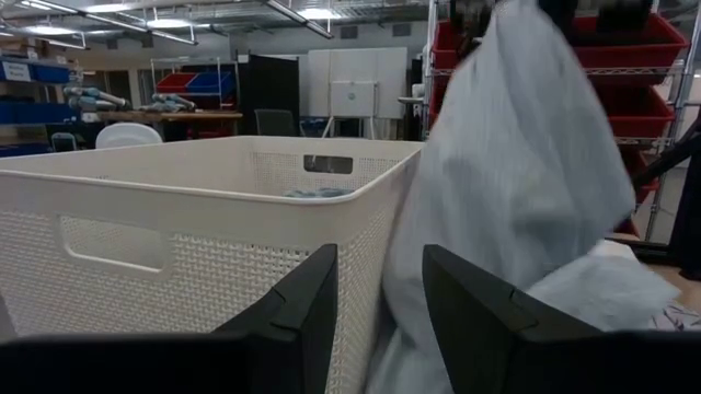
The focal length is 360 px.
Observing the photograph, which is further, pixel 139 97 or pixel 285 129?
pixel 139 97

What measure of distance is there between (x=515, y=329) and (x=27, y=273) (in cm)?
31.3

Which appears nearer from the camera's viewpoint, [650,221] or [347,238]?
[347,238]

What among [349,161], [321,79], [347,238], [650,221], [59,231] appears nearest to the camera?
[347,238]

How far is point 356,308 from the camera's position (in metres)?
0.208

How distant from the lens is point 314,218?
0.530 feet

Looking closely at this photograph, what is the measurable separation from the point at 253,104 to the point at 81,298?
3607mm

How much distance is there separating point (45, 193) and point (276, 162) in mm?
365

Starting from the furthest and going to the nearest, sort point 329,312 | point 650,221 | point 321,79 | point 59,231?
point 321,79 → point 650,221 → point 59,231 → point 329,312

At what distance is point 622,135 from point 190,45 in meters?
5.872

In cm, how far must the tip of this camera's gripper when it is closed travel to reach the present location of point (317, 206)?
5.8

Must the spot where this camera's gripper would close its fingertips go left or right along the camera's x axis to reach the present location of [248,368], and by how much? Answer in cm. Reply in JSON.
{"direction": "left", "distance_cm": 2.1}

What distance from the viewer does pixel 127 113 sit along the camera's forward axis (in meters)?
3.132

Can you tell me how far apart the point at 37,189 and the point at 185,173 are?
0.245 meters

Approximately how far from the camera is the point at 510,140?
0.235m

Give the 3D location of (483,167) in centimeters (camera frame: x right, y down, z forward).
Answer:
(8.6, -2.1, 23.4)

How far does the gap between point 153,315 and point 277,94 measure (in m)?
3.917

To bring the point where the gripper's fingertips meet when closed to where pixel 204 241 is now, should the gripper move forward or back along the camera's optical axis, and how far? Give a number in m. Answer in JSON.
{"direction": "forward", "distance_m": 0.072}

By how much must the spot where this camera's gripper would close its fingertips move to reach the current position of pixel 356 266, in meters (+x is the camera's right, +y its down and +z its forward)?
(-0.008, 0.017, 0.084)

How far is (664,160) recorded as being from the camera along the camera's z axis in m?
0.609

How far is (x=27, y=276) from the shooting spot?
243 mm

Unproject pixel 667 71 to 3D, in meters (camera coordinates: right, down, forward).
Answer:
(1.499, -0.613, 1.673)

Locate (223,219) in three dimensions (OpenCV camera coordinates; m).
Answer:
(-0.063, 0.009, 0.173)

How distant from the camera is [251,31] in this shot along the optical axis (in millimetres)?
5453

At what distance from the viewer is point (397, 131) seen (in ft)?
16.168

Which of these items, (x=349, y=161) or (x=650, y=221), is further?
(x=650, y=221)

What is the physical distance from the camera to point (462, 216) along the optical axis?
9.41 inches
